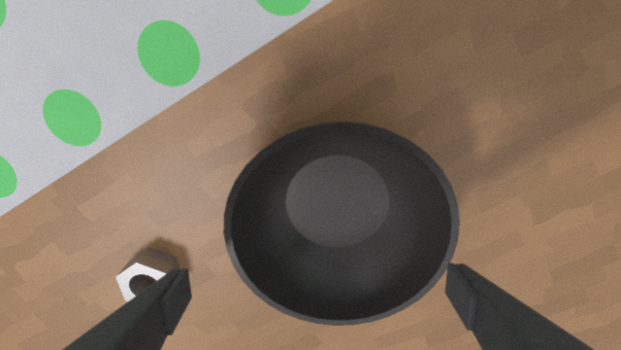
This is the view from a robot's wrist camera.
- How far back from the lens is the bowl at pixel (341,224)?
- The distance from the camera to the bowl at pixel (341,224) is 6.6 in.
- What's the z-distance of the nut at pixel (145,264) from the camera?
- The distance from the camera to the nut at pixel (145,264) is 6.7 in.
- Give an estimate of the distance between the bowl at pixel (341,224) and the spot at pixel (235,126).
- The direct distance between the bowl at pixel (341,224) and the spot at pixel (235,126) works out to 2.6 in.
